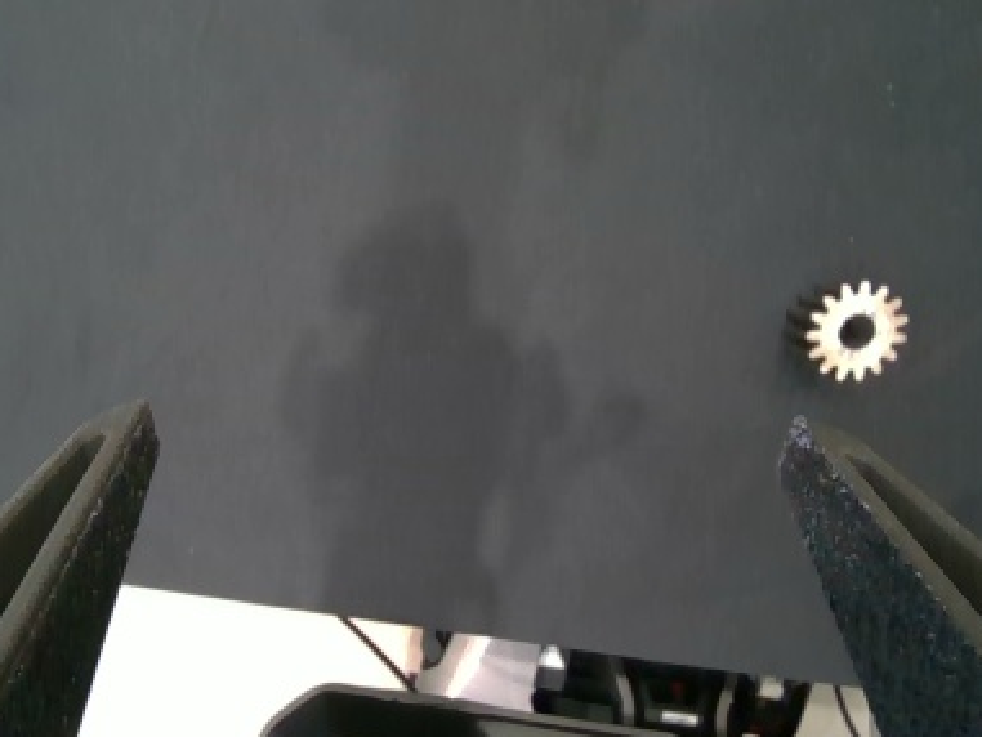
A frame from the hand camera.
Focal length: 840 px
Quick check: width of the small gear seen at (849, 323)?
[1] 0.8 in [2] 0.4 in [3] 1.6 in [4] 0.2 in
[3] 1.6 in
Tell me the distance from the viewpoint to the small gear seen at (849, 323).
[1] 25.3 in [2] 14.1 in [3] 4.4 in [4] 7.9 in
[2] 14.1 in
